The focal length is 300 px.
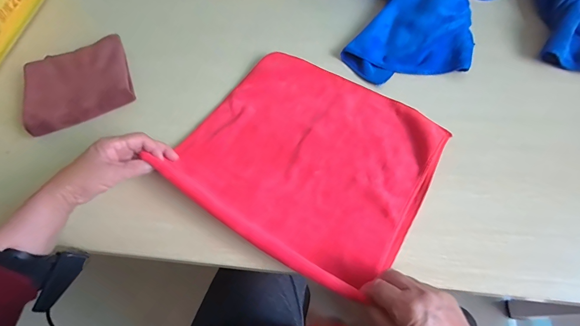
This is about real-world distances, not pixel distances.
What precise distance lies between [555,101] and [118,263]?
2.709ft

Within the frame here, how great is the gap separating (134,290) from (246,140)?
447 mm

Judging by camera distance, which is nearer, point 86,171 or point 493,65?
point 86,171

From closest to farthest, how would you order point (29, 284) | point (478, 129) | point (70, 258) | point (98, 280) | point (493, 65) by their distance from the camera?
point (29, 284) → point (70, 258) → point (478, 129) → point (493, 65) → point (98, 280)

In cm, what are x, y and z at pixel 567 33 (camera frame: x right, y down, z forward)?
(44.2, -20.6, 47.8)

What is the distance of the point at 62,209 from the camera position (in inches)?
13.68

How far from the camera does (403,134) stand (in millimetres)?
431

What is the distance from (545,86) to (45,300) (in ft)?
2.458

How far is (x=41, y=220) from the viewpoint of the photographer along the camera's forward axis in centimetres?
33.5

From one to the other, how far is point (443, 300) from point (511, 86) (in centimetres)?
37.5

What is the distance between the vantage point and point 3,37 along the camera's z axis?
0.619m

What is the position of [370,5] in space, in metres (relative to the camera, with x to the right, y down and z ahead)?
(0.167, -0.326, 0.623)

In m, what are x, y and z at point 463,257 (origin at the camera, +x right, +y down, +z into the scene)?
(0.208, 0.114, 0.361)

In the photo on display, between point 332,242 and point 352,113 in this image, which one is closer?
point 332,242

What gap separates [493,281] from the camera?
341mm

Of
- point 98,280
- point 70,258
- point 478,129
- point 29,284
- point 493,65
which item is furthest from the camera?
point 98,280

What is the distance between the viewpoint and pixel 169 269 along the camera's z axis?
0.673 meters

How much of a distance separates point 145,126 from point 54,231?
29.6 centimetres

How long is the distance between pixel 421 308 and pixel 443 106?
12.37 inches

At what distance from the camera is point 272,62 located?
0.523 m

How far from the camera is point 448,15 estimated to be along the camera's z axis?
1.645 feet

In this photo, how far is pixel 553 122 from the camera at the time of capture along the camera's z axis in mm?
434

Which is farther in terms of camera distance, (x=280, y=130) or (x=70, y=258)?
(x=280, y=130)
